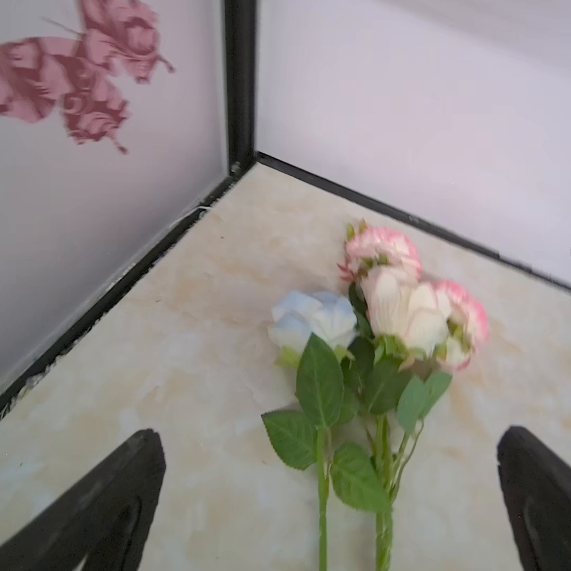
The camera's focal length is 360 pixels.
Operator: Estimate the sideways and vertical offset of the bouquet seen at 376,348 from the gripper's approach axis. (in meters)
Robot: right: 0.041; down: 0.111
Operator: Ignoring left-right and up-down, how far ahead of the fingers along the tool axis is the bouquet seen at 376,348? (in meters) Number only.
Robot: 0.164
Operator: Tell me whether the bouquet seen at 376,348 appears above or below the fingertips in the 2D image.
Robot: above
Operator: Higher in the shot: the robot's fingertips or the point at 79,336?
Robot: the point at 79,336
